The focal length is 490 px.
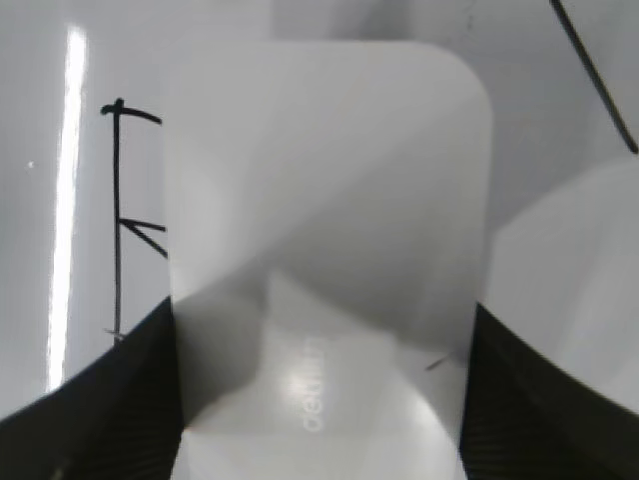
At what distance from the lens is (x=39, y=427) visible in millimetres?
68

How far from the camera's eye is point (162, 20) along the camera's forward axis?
0.142 meters

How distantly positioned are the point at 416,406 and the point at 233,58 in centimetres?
7.5

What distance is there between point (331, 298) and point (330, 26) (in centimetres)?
8.1

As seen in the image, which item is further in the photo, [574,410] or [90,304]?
[90,304]

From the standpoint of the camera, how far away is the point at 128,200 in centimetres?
16.0

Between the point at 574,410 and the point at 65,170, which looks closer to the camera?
the point at 574,410

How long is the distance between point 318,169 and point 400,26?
0.067m

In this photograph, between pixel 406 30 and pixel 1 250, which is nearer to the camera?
pixel 406 30

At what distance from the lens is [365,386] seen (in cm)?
9.7

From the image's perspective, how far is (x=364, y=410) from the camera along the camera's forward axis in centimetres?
9.9

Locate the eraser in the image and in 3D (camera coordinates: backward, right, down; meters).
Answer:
(329, 221), at (-0.090, 0.001, 0.000)

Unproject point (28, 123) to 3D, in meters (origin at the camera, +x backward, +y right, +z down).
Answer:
(-0.157, -0.093, -0.031)

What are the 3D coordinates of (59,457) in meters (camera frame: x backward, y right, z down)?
(-0.062, -0.033, 0.030)

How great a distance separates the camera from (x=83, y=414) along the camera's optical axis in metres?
0.071

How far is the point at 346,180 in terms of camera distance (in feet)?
0.290

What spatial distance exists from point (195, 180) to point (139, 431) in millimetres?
44

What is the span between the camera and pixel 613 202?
0.458 ft
